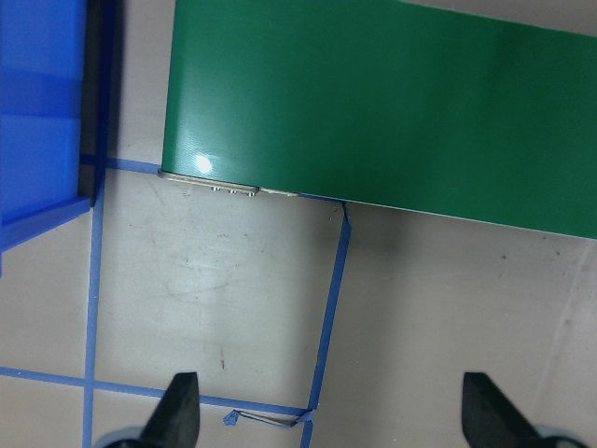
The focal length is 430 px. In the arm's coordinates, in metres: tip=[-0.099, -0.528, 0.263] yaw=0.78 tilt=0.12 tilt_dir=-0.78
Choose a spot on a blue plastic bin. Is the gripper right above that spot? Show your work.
Blue plastic bin: at (42, 32)
Where the gripper would land: (313, 223)
Offset right in the image: about -0.199 m
Offset up in the image: about 0.162 m
Image right, in the arm's axes = (cos(yaw), sin(yaw)) = (cos(0.78), sin(0.78)) = (0.711, 0.703)
Image up, in the arm's axes = (-sin(yaw), cos(yaw)) = (-0.703, 0.711)
Move = offset right * image right + offset up * image up = -0.199 * (0.711, 0.703) + 0.162 * (-0.703, 0.711) = (-0.255, -0.025) m
Goal = tip + move = (-0.099, -0.528) + (-0.255, -0.025) = (-0.354, -0.553) m
Length of the move = sqrt((-0.255)^2 + (-0.025)^2) = 0.256 m
Lined up (within 0.02 m)? 0.256 >= 0.02, so no
